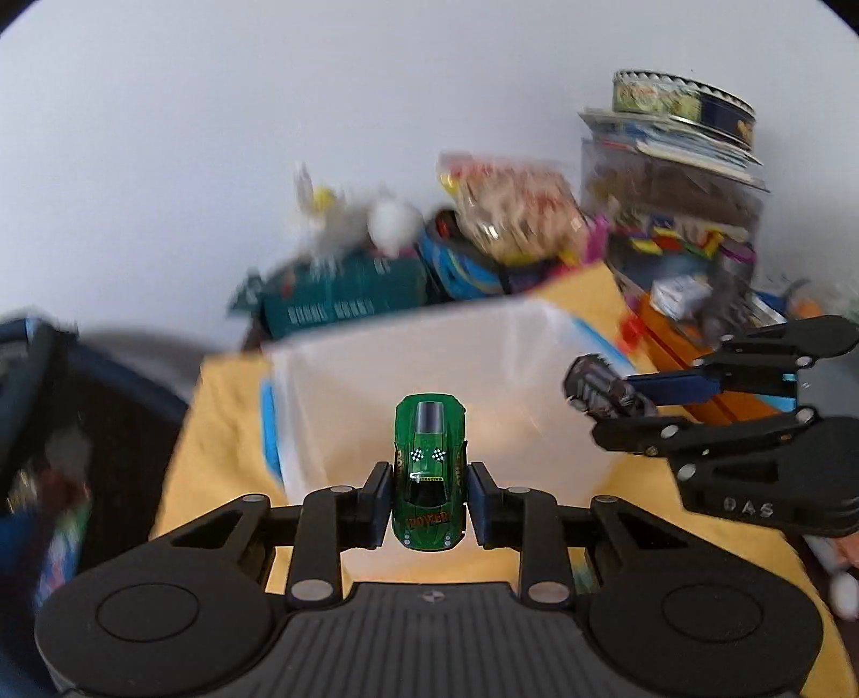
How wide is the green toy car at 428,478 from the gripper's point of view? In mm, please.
23
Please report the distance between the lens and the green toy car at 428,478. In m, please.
0.126
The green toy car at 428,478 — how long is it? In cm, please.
5.4
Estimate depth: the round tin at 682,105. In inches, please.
14.8
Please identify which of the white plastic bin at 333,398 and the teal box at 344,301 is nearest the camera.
white plastic bin
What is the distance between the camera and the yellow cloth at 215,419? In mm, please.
409
